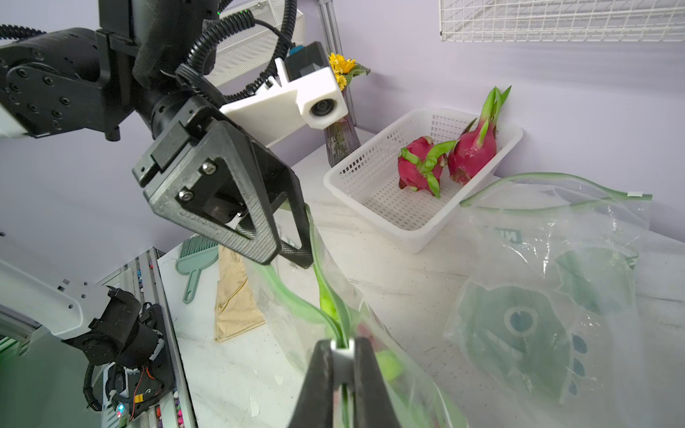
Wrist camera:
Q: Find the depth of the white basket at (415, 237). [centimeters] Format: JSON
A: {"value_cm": 40.1}
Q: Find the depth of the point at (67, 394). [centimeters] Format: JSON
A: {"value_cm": 48.2}
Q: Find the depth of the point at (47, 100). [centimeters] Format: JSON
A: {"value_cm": 18.0}
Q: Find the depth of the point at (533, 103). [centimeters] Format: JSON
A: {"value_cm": 47.3}
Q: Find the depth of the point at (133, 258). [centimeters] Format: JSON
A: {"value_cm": 71.0}
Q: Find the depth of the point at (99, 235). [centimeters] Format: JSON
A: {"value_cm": 64.2}
